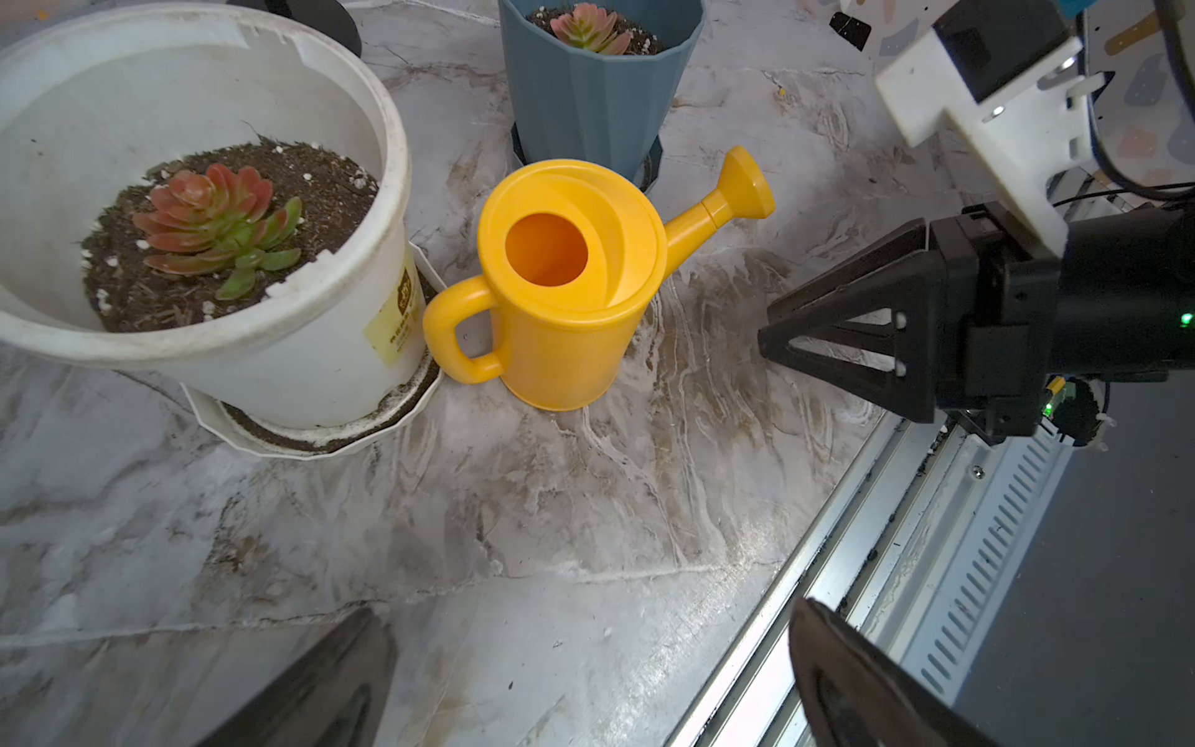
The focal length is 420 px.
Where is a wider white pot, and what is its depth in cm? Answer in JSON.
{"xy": [131, 89], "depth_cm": 18.6}
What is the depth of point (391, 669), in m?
0.096
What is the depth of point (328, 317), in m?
0.172
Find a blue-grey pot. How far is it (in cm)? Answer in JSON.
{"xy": [591, 102], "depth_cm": 26.3}
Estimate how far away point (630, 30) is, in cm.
32.3
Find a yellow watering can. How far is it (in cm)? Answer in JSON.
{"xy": [579, 250], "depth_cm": 21.1}
